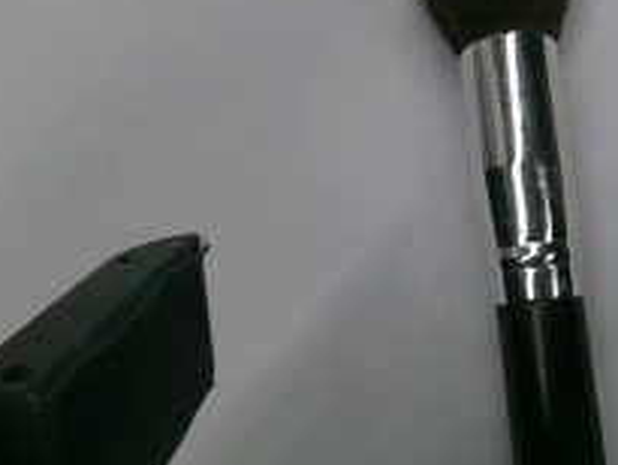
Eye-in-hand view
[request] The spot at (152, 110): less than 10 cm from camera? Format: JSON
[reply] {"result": false}
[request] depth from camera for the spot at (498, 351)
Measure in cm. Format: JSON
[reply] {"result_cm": 12.7}
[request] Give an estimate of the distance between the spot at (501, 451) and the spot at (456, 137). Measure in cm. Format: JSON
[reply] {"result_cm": 6.5}
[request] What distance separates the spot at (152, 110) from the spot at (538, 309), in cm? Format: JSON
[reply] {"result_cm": 10.0}
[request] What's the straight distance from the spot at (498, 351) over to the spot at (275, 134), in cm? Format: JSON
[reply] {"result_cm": 6.9}
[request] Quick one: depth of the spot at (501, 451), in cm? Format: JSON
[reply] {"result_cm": 12.4}
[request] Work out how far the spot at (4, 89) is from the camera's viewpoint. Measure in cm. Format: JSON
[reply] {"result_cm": 17.4}
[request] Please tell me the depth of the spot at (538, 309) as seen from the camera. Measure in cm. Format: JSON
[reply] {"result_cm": 11.2}
